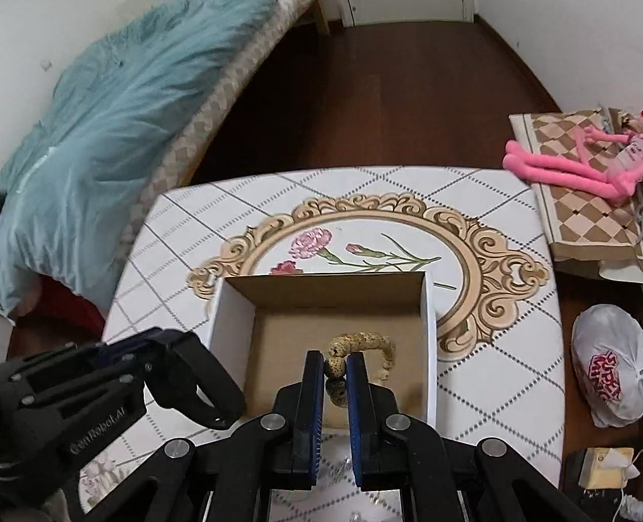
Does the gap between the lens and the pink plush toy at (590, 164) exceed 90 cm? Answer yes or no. no
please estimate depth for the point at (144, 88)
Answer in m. 0.509 m
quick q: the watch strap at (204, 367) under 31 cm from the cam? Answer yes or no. yes
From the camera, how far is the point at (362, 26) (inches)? 69.6 in
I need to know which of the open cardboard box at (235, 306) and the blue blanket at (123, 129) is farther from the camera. the blue blanket
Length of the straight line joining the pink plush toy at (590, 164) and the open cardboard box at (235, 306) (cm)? 84.9 cm
